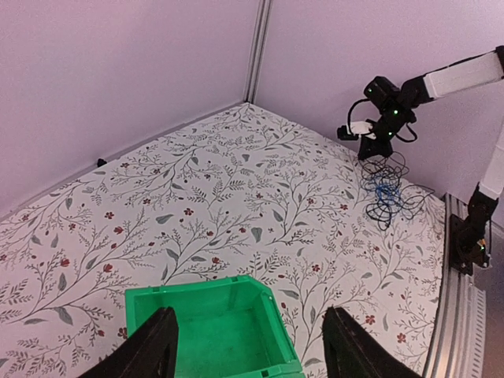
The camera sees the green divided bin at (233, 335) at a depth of 31 cm.
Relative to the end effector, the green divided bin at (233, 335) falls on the left.
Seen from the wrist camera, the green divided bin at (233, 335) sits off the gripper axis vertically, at 22 cm down.
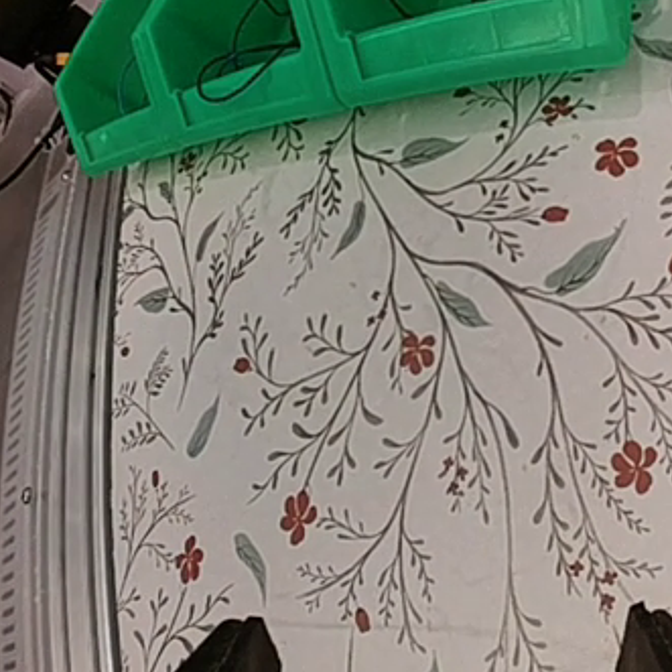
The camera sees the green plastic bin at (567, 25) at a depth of 21 cm.
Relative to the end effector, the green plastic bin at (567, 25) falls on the right.
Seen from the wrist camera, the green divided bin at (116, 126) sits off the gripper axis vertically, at 2 cm up.
